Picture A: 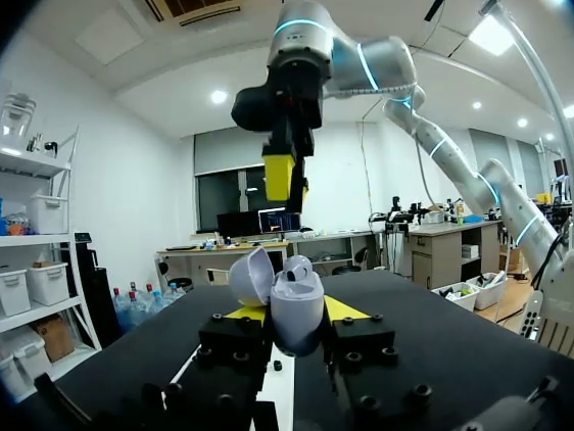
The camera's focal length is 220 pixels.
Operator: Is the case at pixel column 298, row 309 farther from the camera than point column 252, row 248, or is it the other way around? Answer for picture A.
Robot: point column 252, row 248
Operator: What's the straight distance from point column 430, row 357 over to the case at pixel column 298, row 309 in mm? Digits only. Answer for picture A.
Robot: 253
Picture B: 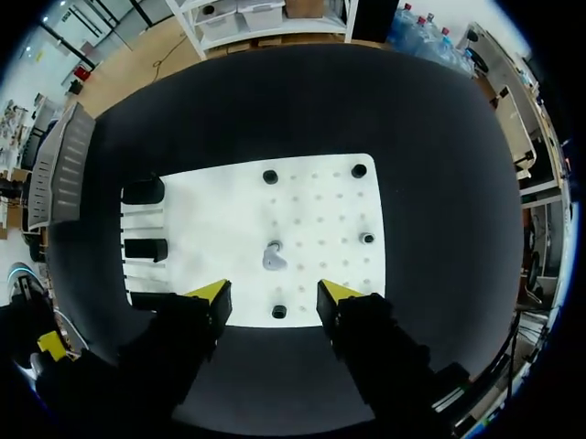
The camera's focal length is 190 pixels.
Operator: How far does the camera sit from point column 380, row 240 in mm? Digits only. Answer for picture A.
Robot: 2496
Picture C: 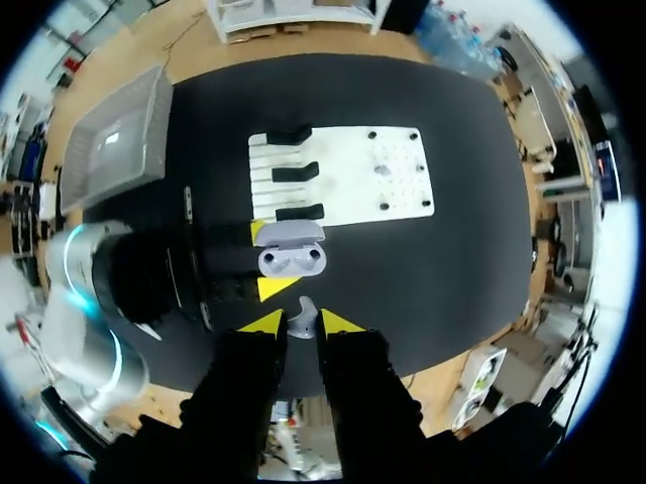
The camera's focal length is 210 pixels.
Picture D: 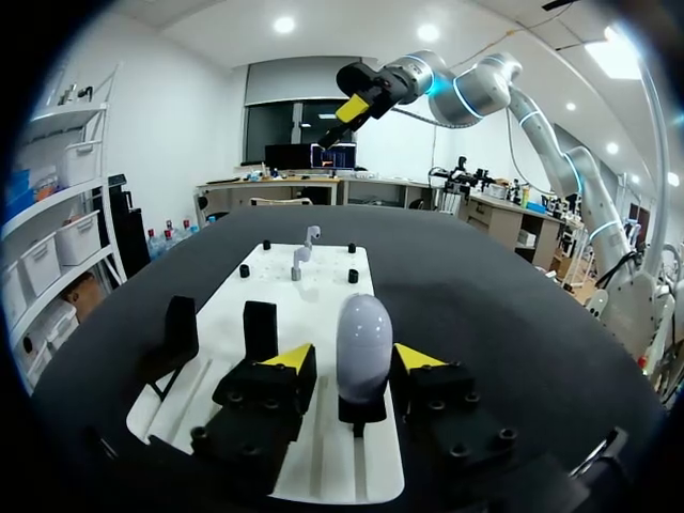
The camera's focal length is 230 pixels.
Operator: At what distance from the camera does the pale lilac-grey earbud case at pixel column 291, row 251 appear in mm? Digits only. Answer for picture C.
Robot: 150
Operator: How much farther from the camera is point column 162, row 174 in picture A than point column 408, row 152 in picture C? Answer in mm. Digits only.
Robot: 2325
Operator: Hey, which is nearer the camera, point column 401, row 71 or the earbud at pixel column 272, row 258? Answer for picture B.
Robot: earbud at pixel column 272, row 258
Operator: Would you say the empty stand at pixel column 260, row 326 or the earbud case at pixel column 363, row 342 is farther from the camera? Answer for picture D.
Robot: empty stand
